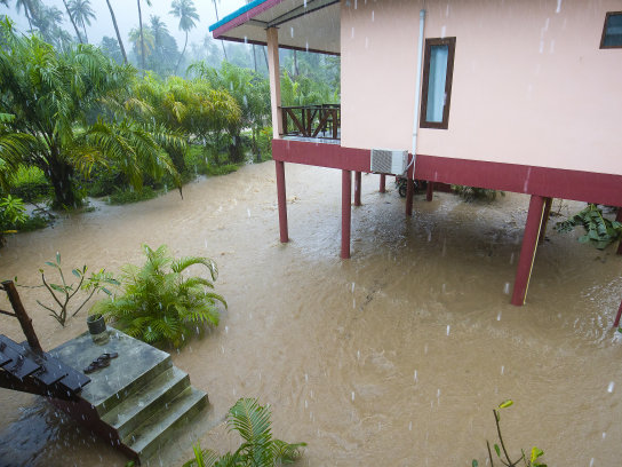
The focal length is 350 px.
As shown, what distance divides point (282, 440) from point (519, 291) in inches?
192

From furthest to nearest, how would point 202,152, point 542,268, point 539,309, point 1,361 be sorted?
point 202,152 → point 542,268 → point 539,309 → point 1,361

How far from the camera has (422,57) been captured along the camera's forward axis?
596 centimetres

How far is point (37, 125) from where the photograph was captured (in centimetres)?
1015

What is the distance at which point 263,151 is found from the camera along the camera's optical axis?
20.9 m

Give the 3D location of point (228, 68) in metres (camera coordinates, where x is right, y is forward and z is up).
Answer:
(-4.13, 17.60, 8.25)

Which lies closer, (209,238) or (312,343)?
(312,343)

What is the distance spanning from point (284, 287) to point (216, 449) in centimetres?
380

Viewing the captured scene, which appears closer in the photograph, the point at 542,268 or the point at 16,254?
the point at 542,268

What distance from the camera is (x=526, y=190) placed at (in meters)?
5.65

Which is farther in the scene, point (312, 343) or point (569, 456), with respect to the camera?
point (312, 343)

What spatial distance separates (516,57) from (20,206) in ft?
35.6

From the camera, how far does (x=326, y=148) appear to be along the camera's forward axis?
7.83 m

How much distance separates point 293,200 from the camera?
13.9 metres

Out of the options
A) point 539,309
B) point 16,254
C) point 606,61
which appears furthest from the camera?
point 16,254

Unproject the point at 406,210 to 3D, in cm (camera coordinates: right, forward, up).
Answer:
(321, 1164, 79)

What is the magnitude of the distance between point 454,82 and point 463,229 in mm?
5587

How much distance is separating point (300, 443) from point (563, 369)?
400 centimetres

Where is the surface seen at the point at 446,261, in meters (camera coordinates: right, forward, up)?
(3.29, 8.38, -0.68)

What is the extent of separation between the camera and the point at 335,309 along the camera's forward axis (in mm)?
6895

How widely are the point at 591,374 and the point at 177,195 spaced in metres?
14.0

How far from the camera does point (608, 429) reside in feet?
13.5

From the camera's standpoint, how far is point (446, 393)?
4863mm
